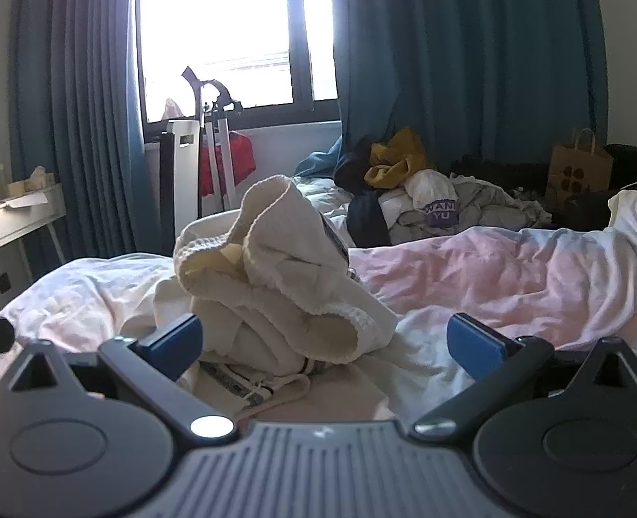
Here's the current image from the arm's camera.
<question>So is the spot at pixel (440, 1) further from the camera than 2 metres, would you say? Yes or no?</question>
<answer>No</answer>
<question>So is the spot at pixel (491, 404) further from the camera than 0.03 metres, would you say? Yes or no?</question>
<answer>Yes</answer>
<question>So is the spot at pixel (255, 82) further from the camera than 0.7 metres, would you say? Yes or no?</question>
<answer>Yes</answer>
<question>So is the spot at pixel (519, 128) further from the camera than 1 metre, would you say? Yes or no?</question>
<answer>Yes</answer>
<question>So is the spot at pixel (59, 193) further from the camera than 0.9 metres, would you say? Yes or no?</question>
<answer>Yes</answer>
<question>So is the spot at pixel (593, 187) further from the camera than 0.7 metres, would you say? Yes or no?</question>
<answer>Yes</answer>
